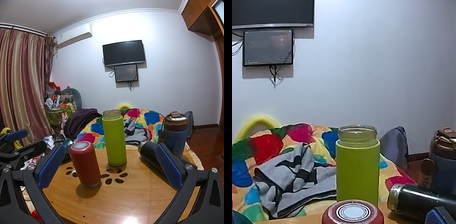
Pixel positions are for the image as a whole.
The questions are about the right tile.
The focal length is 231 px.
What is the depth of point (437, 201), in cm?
35.5
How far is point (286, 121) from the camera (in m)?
1.975
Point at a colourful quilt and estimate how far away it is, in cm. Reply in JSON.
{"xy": [241, 171], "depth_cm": 84.5}
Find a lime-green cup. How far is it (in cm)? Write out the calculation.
Position in the image: (358, 164)
Endpoints: (336, 165), (379, 165)
Size in the image = 379 - 336 = 43 px
Actual size ≈ 6.0 cm
Distance = focal length · actual size / size in the image = 231 · 6.0 / 43 = 32.2 cm
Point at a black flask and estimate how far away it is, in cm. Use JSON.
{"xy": [419, 201], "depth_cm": 37.1}
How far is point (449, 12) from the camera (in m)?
2.075
